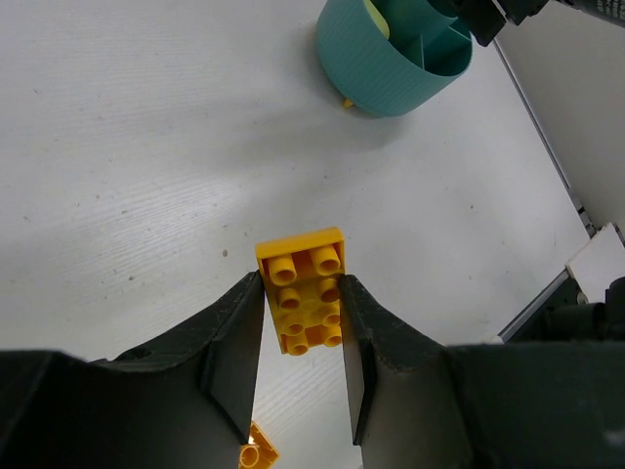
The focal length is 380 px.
**What's the distance to the teal cup at column 376, row 73 from the camera position (centimetres)? No need to be exact. Tell me briefly.**
35 cm or so.

**What's the distance to the surface at column 245, row 269 from the camera position (centimetres)? No need to be exact. Tell me briefly.**
31 cm or so.

**What's the distance to the surface at column 249, row 387 from the camera position (centimetres)? No need to be exact. Tell me briefly.**
12 cm or so.

**What's the distance to the surface at column 170, row 435 from the camera position (centimetres)? No need to be exact. Tell me briefly.**
6 cm or so.

**What's the distance to the surface at column 472, row 113 from the camera position (centimetres)? No need to be exact. Tell me briefly.**
54 cm or so.

